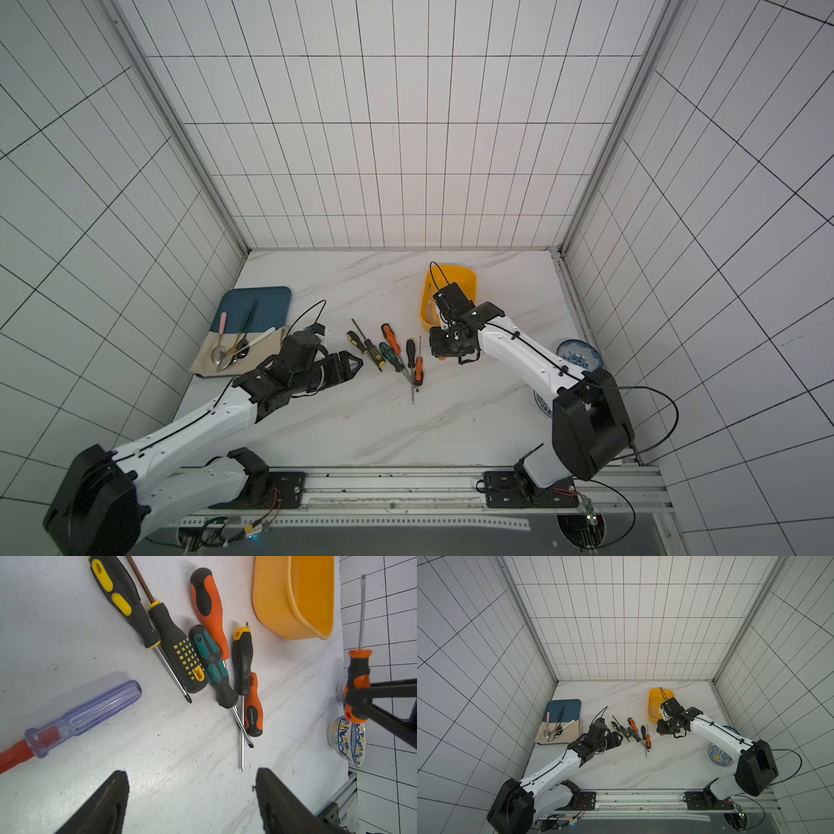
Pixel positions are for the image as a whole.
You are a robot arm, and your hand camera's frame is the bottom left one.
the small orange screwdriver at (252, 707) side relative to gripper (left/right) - Right
